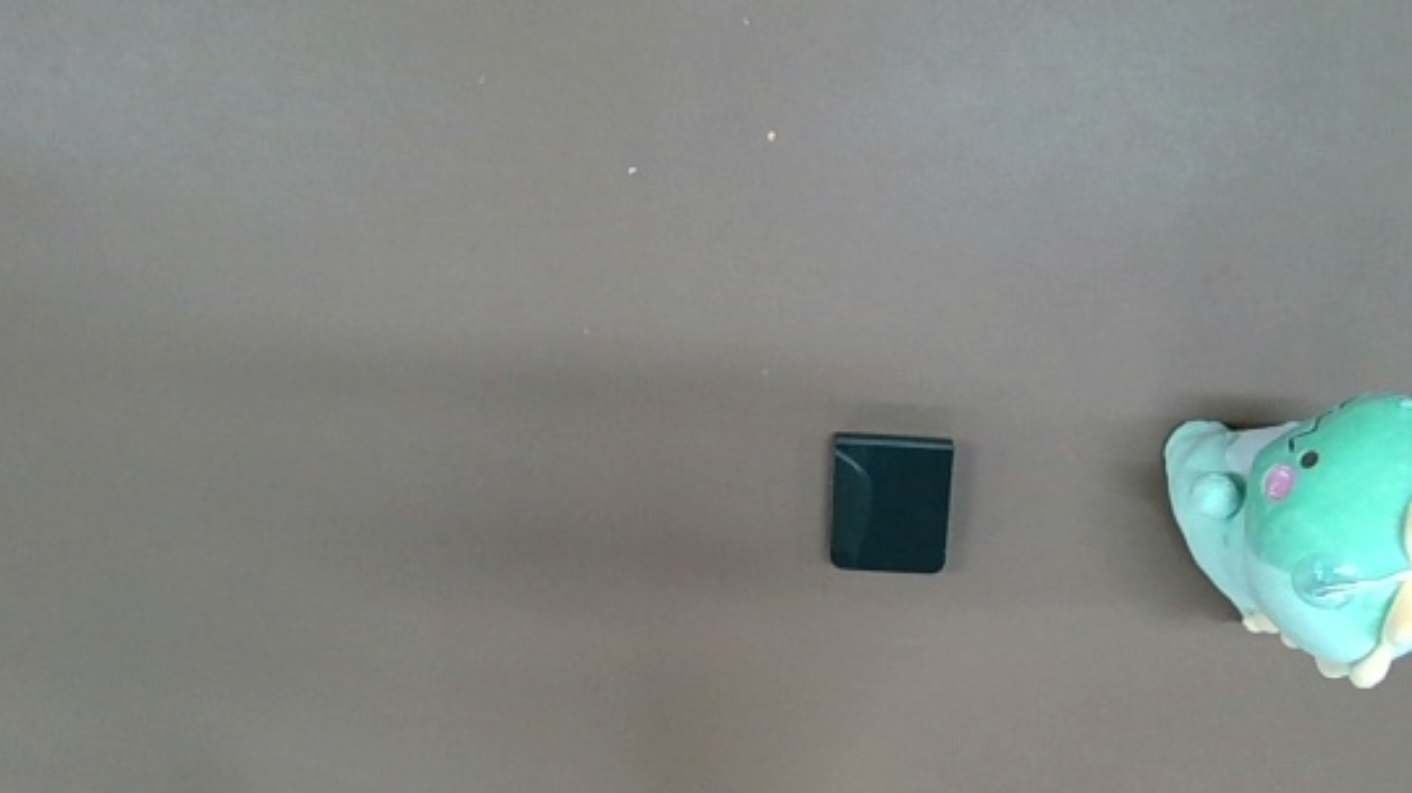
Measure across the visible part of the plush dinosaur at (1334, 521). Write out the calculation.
Actual size ~ 12.7 cm
Edge pixels: (1318, 416), (1360, 687)
Size in the image = sqrt((1360 - 1318)**2 + (687 - 416)**2) = 274 px
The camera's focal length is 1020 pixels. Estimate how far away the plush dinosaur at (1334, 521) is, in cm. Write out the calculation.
Depth = focal length * actual size / size in the image = 1020 * 12.7 / 274 = 47.3 cm
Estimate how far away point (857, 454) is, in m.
0.607
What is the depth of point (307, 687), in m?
0.702
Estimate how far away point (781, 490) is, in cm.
63.3
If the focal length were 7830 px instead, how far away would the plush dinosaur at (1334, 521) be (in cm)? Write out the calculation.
Depth = focal length * actual size / size in the image = 7830 * 12.7 / 274 = 362.9 cm
